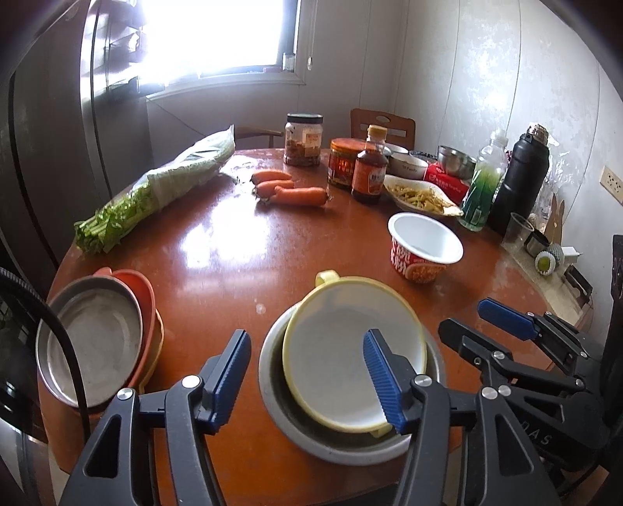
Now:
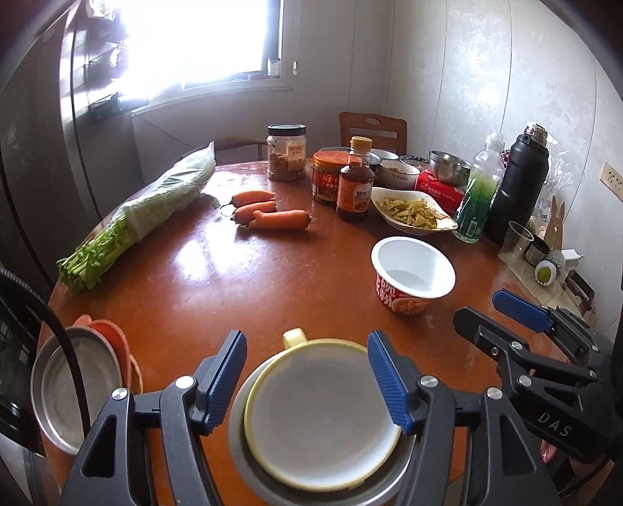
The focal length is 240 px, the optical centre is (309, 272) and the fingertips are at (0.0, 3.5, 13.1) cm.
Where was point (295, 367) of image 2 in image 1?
[325, 311]
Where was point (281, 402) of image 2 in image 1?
[312, 345]
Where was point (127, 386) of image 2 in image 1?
[147, 346]
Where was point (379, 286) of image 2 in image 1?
[394, 254]
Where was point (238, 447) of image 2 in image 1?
[268, 385]
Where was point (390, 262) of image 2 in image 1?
[404, 234]
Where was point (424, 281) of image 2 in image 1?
[435, 253]
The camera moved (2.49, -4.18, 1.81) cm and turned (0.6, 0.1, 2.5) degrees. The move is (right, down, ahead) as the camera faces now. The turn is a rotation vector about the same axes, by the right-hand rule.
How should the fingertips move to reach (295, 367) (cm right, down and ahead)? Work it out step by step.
In image 1: (325, 311)
Lens distortion: too large to triangulate
Depth by eye ~ 16.0 cm
Right of the camera ~ -1.0 cm
Down from the camera ~ 6.7 cm
From the fingertips = (right, down, depth) - fingertips = (-1.0, 6.7, 16.0) - (0.0, 3.5, 13.1) = (-1.0, 3.2, 2.9) cm
Would the fingertips close on that exact spot? no
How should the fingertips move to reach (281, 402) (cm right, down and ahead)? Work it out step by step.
In image 1: (312, 345)
Lens distortion: too large to triangulate
Depth by eye ~ 15.4 cm
Right of the camera ~ -2.0 cm
Down from the camera ~ 9.4 cm
From the fingertips = (right, down, depth) - fingertips = (-2.0, 9.4, 15.4) - (0.0, 3.5, 13.1) = (-2.0, 5.9, 2.3) cm
Would the fingertips close on that exact spot? no
